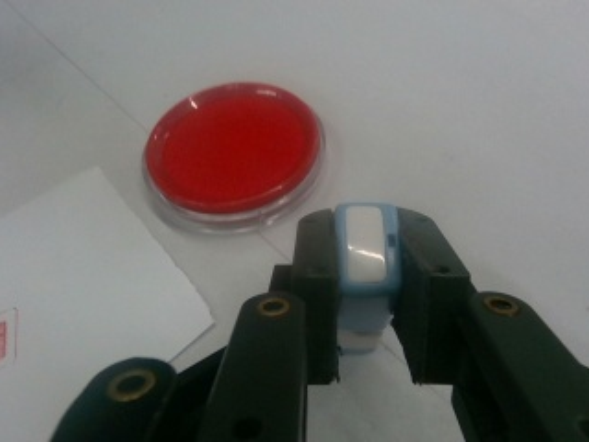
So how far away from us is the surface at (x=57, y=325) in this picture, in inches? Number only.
6.1
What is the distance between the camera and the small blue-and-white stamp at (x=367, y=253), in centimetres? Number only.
8.9
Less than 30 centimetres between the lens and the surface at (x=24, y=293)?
Yes
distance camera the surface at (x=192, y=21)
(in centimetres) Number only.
26.4
